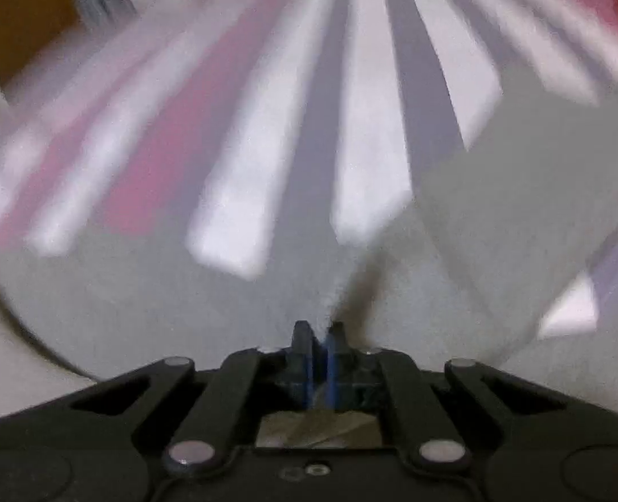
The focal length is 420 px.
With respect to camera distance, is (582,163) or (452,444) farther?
(582,163)

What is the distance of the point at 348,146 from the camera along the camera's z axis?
403 millimetres

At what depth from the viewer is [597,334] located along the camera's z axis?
219 millimetres

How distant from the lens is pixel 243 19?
0.816 meters

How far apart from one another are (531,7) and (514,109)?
0.423 metres

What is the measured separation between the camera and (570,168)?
315 mm

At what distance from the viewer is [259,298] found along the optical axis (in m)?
0.297

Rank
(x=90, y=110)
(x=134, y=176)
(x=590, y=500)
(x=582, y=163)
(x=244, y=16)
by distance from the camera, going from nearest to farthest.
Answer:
(x=590, y=500) < (x=582, y=163) < (x=134, y=176) < (x=90, y=110) < (x=244, y=16)

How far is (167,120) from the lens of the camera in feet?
1.736

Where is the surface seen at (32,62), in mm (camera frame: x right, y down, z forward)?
(-1589, -1039, 1855)

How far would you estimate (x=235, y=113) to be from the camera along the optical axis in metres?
0.497

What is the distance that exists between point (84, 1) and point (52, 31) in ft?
1.187

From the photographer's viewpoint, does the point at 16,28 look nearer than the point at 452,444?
No

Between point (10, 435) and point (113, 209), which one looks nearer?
point (10, 435)

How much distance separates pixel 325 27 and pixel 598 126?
49.5 cm

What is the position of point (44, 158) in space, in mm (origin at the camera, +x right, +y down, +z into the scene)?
(-417, -140, 562)

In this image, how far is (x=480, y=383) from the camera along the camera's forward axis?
81mm

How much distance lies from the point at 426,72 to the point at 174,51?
539 mm

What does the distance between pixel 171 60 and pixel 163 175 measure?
0.414m

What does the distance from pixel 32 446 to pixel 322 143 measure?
391 millimetres

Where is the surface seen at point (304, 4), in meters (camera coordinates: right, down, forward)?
(-0.013, -0.530, 0.805)

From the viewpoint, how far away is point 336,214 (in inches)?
13.47

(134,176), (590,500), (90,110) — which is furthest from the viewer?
(90,110)
